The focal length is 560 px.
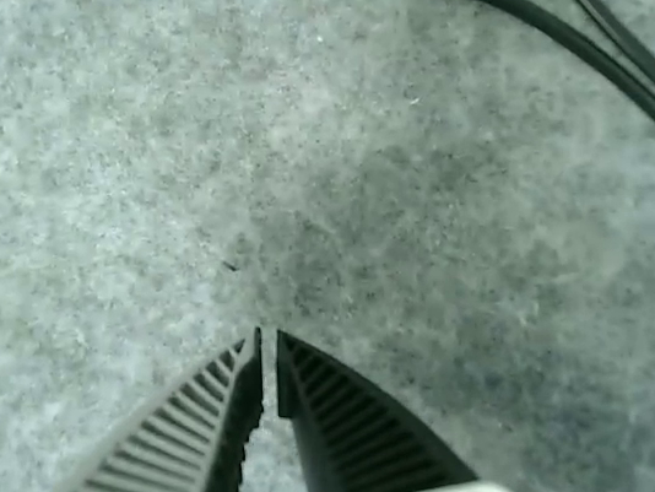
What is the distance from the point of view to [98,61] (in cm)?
13.2

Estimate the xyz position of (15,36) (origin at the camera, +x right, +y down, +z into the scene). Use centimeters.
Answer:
(-7.6, -5.1, 13.6)

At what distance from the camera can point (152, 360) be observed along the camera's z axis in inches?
5.16

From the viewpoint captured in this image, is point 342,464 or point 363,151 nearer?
point 342,464

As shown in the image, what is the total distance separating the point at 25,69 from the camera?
13.5 cm

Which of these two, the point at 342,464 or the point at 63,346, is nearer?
the point at 342,464

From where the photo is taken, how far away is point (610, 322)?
4.68 inches

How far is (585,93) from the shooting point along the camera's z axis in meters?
0.115

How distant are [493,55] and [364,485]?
87 millimetres

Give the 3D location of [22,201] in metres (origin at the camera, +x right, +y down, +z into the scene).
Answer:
(-0.074, -0.011, 0.135)

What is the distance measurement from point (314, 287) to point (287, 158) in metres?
0.030

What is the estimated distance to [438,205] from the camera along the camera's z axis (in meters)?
0.120

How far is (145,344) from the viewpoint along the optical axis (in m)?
0.131

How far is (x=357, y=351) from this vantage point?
4.89 inches

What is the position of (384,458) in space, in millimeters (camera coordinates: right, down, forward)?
(9, 32, 85)

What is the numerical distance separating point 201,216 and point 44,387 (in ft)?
0.192

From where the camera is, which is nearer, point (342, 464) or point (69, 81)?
point (342, 464)

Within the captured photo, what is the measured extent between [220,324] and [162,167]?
0.039 meters

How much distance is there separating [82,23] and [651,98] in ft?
0.414

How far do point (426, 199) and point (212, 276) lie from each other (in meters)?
0.051

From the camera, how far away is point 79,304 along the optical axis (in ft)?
0.438
